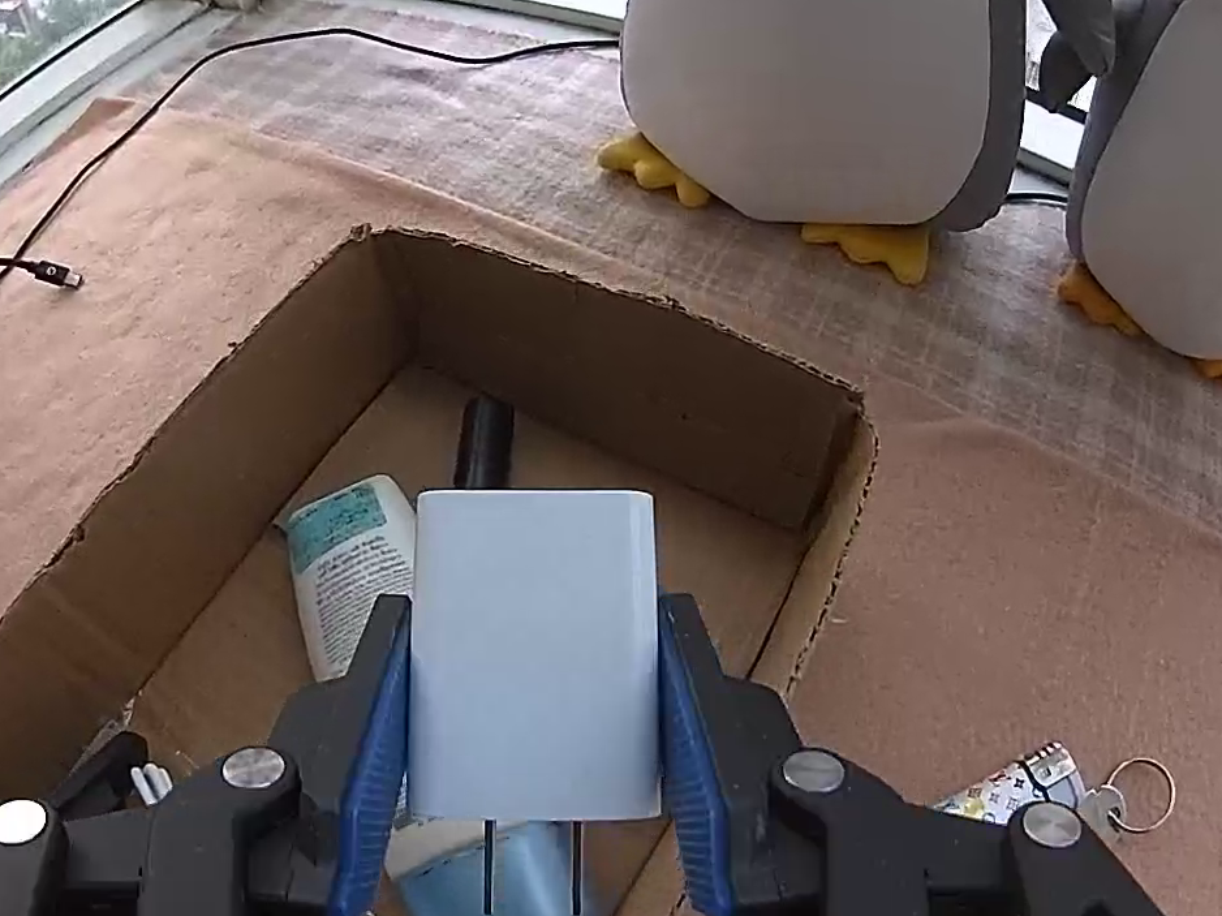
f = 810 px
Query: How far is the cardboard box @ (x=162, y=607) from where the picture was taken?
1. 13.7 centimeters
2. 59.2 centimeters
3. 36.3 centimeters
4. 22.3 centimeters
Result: 4
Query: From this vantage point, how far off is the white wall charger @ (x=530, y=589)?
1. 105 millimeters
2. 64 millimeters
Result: 1
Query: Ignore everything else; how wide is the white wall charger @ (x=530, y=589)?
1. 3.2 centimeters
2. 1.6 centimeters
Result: 1
